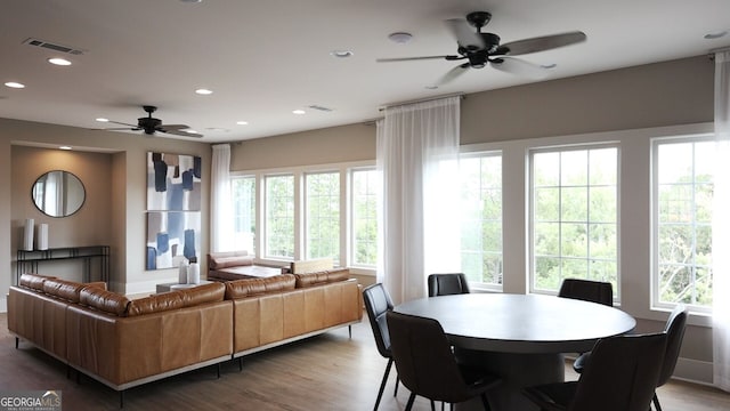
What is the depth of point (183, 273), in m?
6.453
